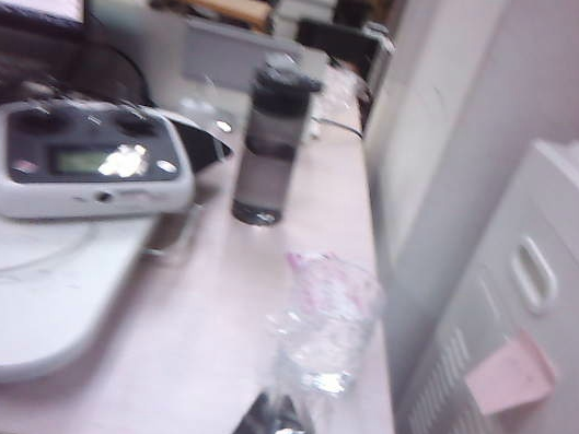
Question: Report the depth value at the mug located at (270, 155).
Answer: About 22.9 inches.

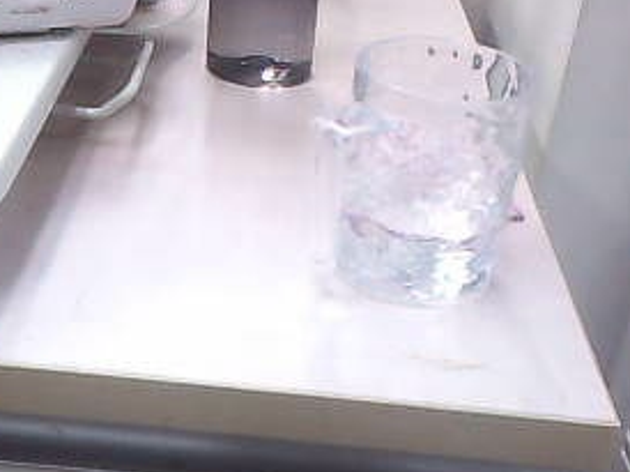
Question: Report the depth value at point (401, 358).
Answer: About 16.6 inches.

